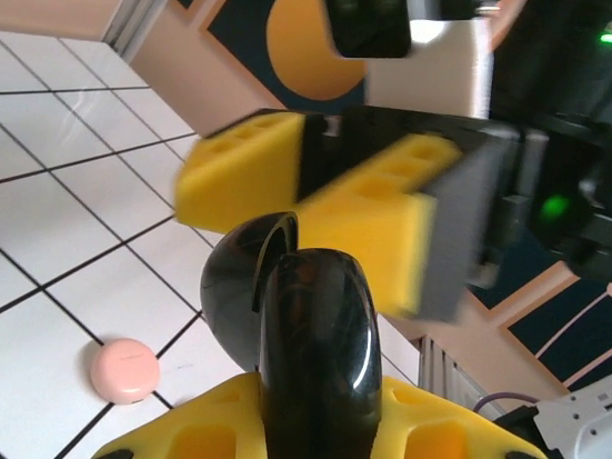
Query: How much more distant from the viewpoint is pixel <69, 53> than the case at <317, 385>? A rough figure will do.
Result: About 21 in.
Query: How much depth separates pixel <27, 177> from pixel <167, 32>? A rough figure will do.
Result: About 13 in.
Query: between pixel <262, 181> and pixel <178, 62> which is further from camera
Result: Pixel <178, 62>.
Query: Is pixel <518, 311> less than 70 in away from where the picture was taken?
Result: Yes.
Query: How far does the camera sit from pixel <413, 419>? A rough figure will do.
Result: About 3 in.
